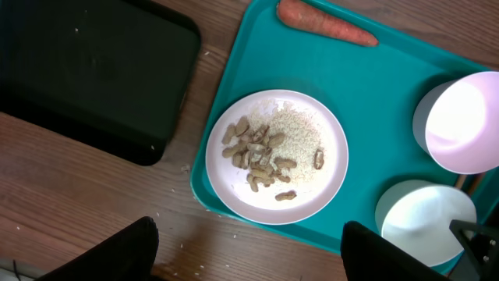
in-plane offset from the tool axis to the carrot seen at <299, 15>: 54 mm to the right, 74 mm up
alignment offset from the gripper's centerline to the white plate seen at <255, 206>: 7 mm to the right, 173 mm down
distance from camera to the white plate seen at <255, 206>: 365 mm
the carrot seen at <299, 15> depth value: 281 mm
